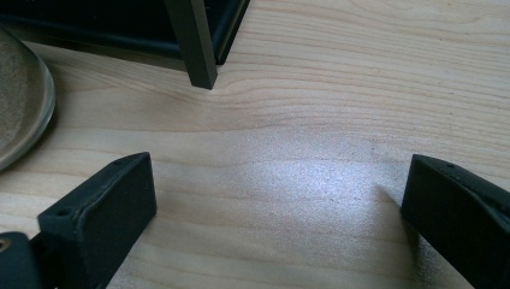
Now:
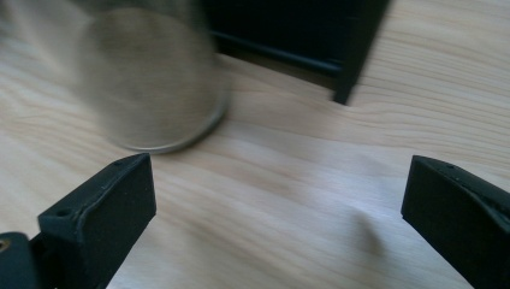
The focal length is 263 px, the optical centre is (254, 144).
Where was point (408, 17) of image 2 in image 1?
out of view
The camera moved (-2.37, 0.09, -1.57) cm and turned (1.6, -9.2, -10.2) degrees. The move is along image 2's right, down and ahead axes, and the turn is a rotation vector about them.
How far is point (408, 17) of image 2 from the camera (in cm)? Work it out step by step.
In image 1: out of view, so can't triangulate
Estimated depth ~ 20.5 cm
